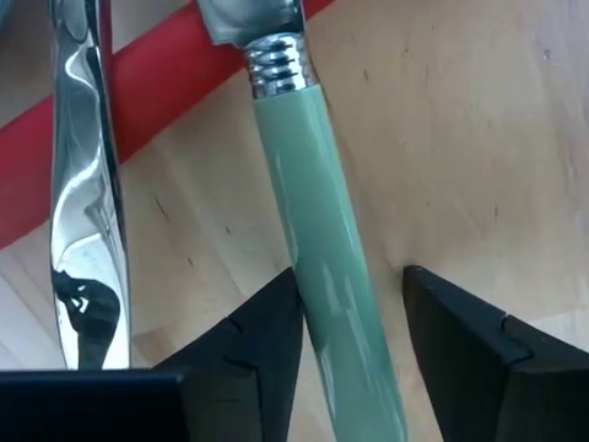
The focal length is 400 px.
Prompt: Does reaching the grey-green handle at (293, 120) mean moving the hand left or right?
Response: Going by the photo, left.

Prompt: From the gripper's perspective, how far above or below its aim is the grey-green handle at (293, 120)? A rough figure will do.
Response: 5 centimetres up in the tool frame.

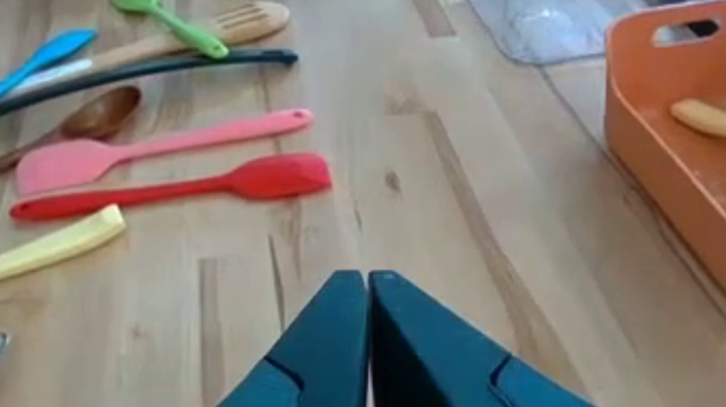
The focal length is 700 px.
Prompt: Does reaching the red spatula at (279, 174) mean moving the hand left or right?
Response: Going by the photo, left.

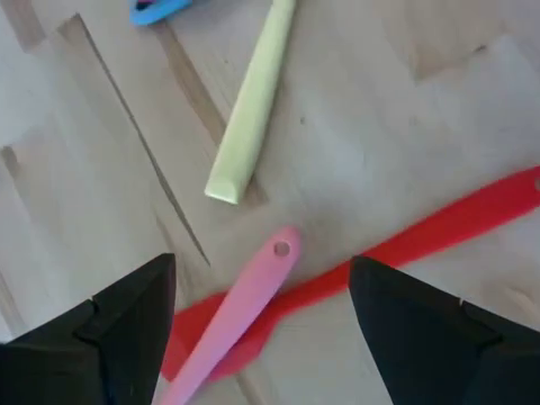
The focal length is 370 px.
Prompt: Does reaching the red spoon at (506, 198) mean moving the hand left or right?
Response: Going by the photo, right.

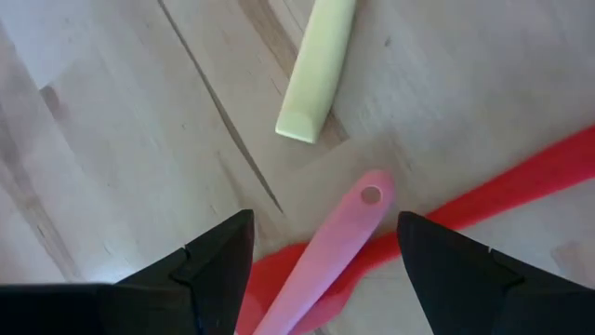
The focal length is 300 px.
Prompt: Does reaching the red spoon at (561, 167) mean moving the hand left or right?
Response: Going by the photo, right.

